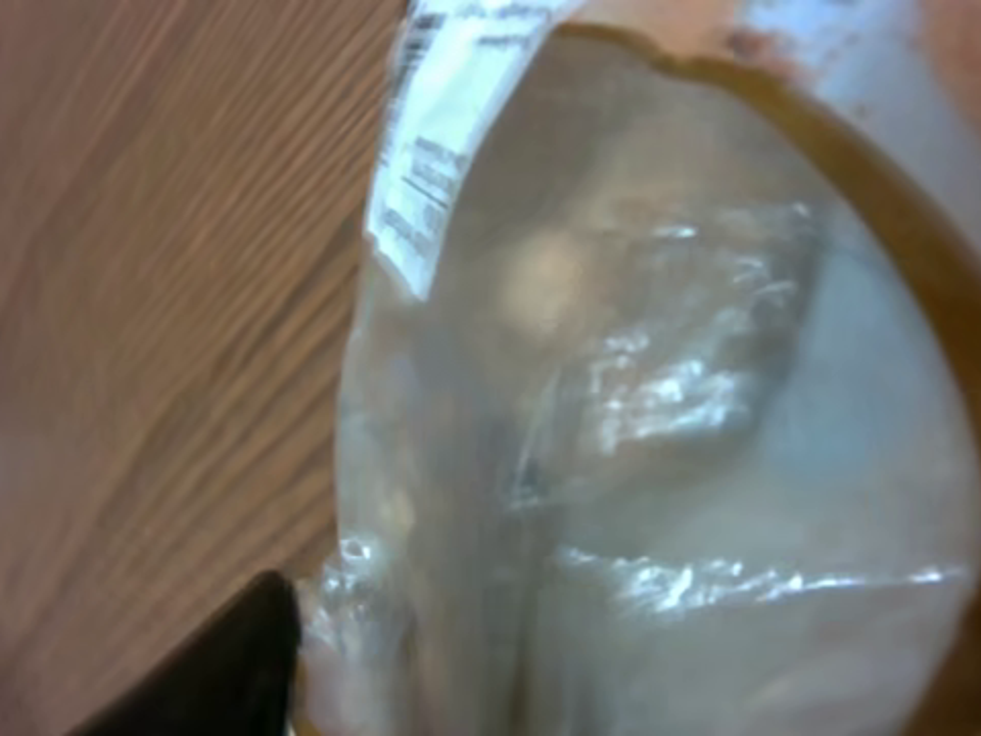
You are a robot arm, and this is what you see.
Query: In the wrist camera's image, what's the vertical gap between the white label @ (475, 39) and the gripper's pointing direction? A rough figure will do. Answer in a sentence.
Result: On the wrist cam picture, the white label @ (475, 39) is away from where the fingers aim, vertically, by 8 centimeters up.
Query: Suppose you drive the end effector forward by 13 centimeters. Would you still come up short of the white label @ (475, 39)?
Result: no
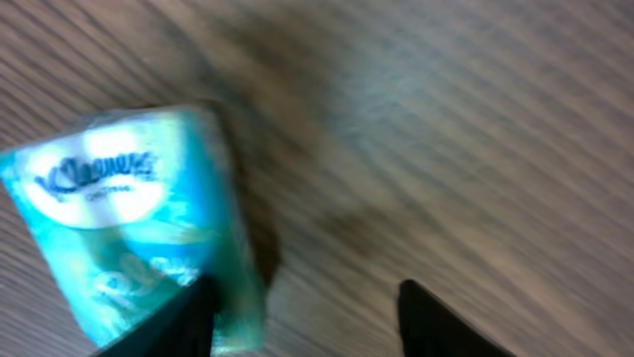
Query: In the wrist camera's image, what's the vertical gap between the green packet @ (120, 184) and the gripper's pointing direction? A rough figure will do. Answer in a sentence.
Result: On the wrist cam picture, the green packet is away from where the fingers aim, vertically, by 4 centimeters up.
